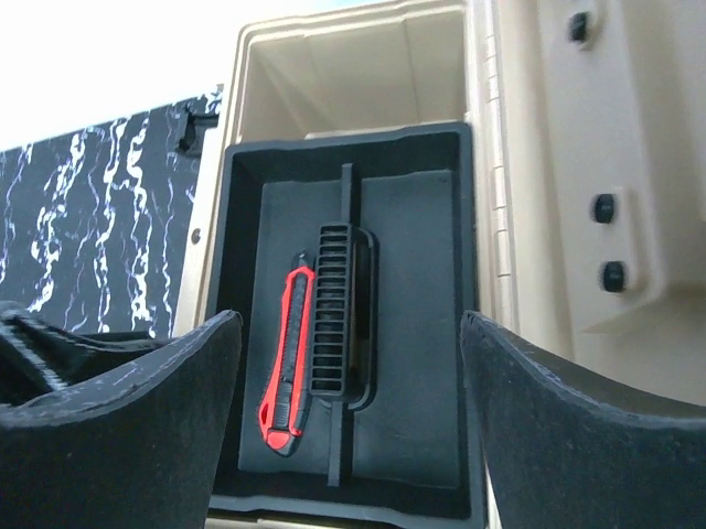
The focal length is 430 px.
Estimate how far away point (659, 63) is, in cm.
17.4
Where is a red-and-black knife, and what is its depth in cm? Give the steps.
Position in the image: (285, 401)
Opposite edges: (275, 450), (313, 265)
Span in the image = sqrt((313 - 275)^2 + (450 - 265)^2) = 189 px
Real span ≈ 14.6 cm
Distance from the camera = focal length * real span / span in the image = 430 * 14.6 / 189 = 33.2 cm
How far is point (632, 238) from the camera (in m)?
0.163
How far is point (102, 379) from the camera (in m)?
0.088
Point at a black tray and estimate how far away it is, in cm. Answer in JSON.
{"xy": [417, 476], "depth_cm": 30.6}
